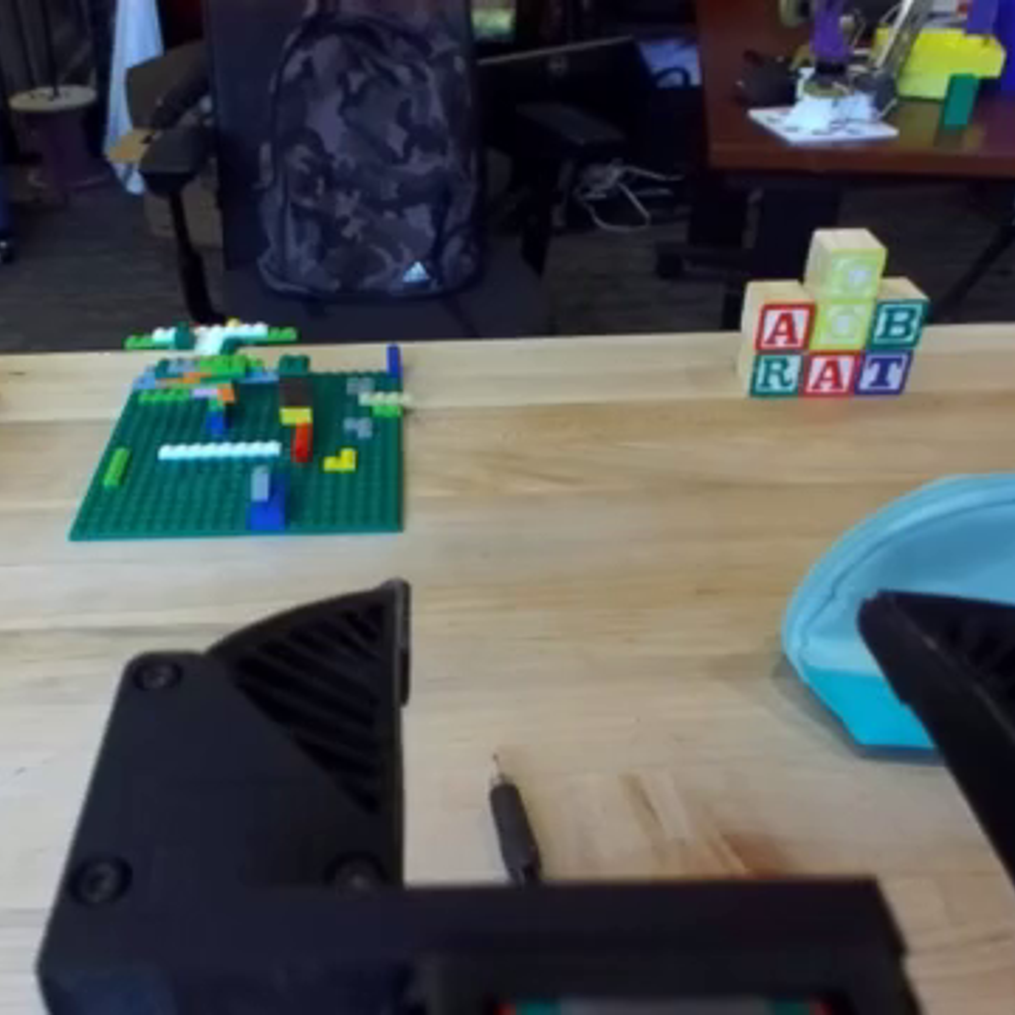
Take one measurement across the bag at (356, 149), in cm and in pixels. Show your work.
Real size: about 34.2 cm
Edges: (263, 149), (475, 149)
Size in the image = 475 - 263 = 212 px
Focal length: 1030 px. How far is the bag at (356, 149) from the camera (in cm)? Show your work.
Distance = focal length * real size / size in the image = 1030 * 34.2 / 212 = 166.2 cm
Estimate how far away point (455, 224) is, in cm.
167.0
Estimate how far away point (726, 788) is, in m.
0.367
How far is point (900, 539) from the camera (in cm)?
35.9
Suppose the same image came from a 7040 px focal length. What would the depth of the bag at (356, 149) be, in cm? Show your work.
Distance = focal length * real size / size in the image = 7040 * 34.2 / 212 = 1135.7 cm
